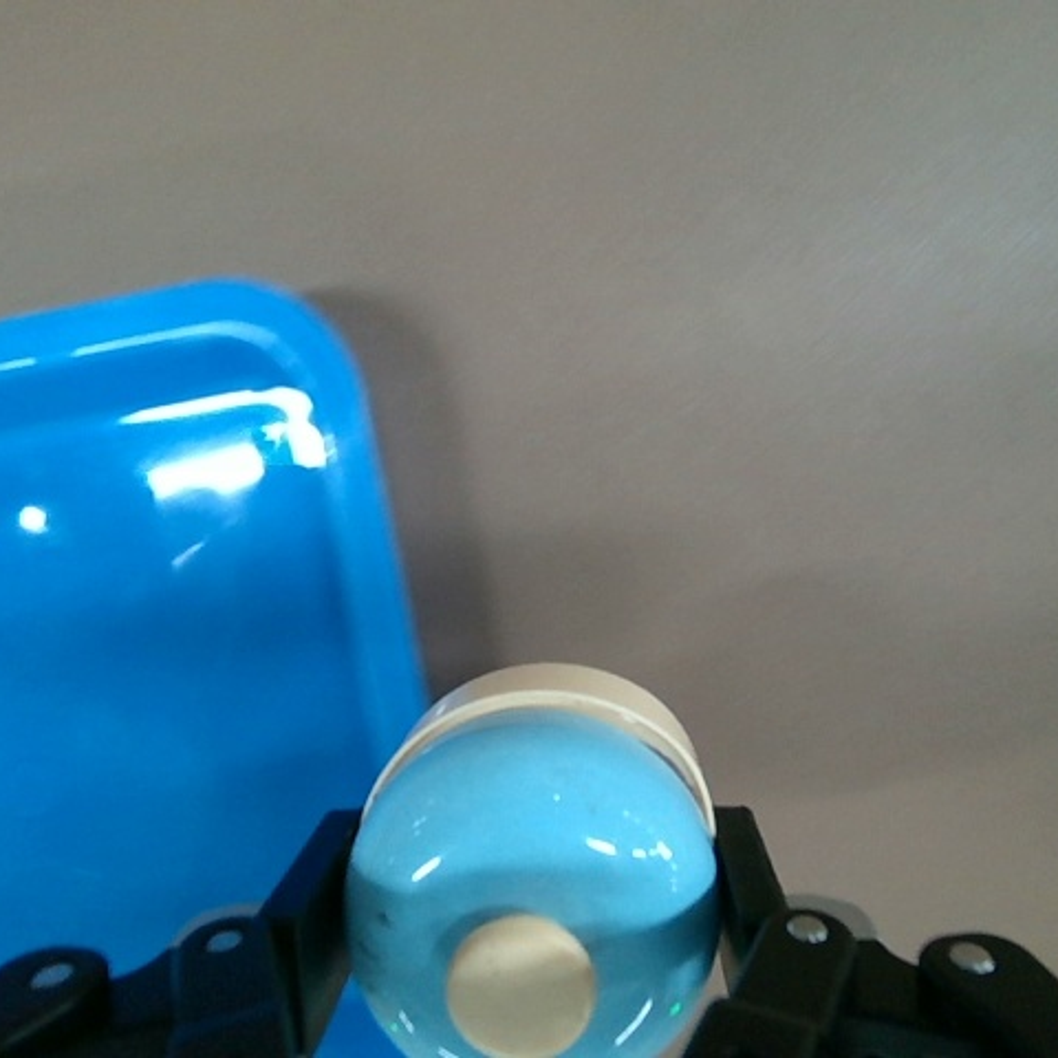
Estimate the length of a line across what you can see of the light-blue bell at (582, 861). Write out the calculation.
Physical span ≈ 5.4 cm
Edge pixels: (351, 861), (713, 861)
Span in pixels = 713 - 351 = 362 px
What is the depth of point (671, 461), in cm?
24.2
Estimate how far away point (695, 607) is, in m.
0.25
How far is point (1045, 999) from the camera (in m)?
0.10
